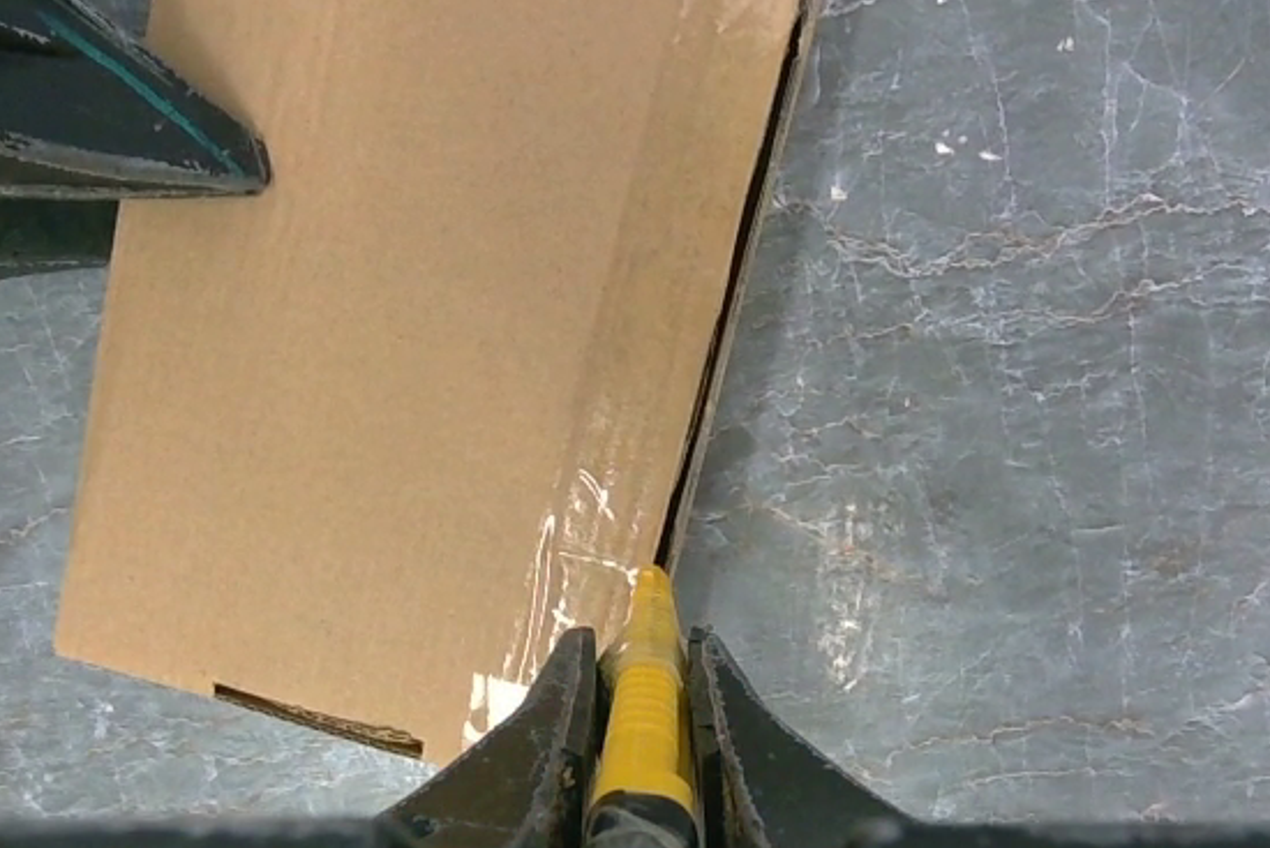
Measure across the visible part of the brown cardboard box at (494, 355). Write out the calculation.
Actual span ≈ 13.1 cm
Endpoints: (108, 293), (703, 390)
Span in the image = √((703 − 108)² + (390 − 293)²) = 603 px
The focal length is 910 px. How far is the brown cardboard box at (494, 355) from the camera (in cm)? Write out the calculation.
Depth = focal length × actual span / span in the image = 910 × 13.1 / 603 = 19.8 cm
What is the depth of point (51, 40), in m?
0.161
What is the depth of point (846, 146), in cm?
20.9
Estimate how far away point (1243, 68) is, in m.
0.201
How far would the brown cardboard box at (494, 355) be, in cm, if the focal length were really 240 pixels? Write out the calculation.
Depth = focal length × actual span / span in the image = 240 × 13.1 / 603 = 5.2 cm
